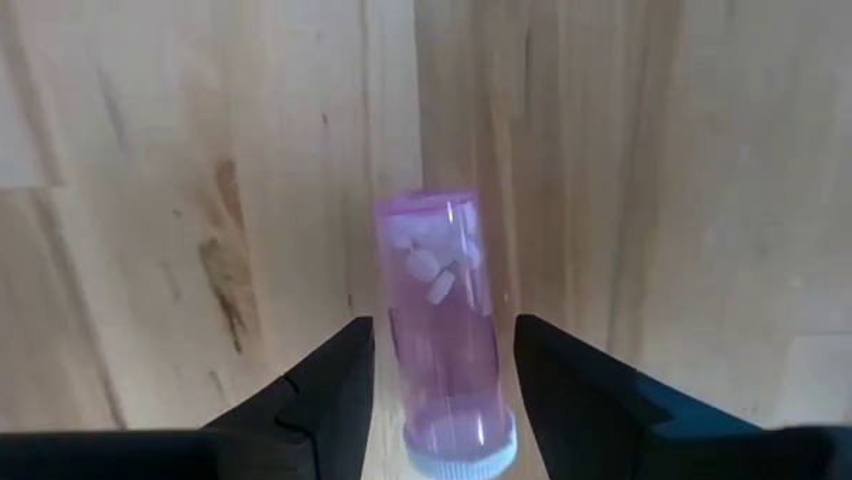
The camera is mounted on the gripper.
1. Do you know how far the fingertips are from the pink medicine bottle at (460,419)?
2.0 centimeters.
